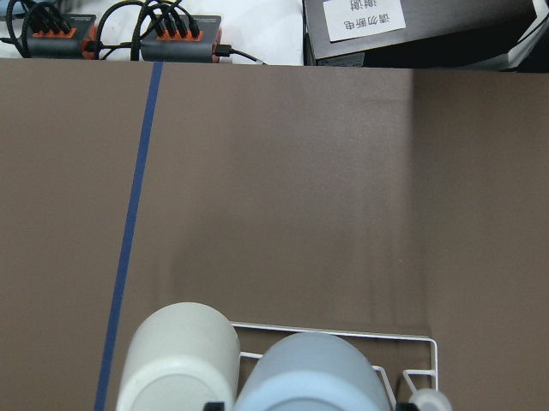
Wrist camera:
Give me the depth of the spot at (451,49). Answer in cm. I'd say 43.1 cm.
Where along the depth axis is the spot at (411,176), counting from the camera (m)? I'd estimate 0.353 m.
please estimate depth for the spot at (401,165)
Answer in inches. Somewhere near 14.0 in.
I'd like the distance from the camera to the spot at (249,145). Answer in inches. 14.9 in.
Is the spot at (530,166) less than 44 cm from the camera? yes
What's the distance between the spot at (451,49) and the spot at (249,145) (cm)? Around 25.0 cm.
